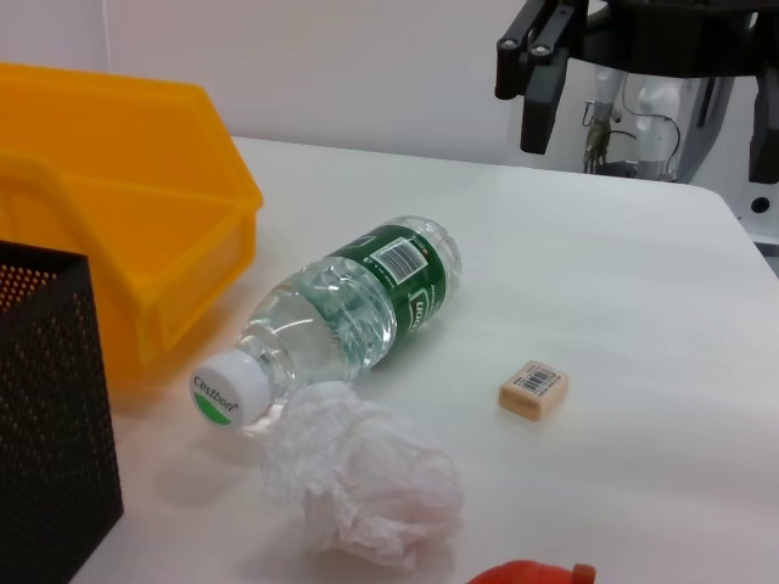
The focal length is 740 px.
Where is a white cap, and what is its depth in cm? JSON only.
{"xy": [228, 386], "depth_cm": 29.7}
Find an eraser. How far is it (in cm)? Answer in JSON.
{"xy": [537, 388], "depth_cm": 35.3}
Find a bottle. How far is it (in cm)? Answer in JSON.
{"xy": [334, 319], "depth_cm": 33.8}
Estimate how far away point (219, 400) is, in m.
0.301
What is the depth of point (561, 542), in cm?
28.8
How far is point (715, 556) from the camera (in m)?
0.286
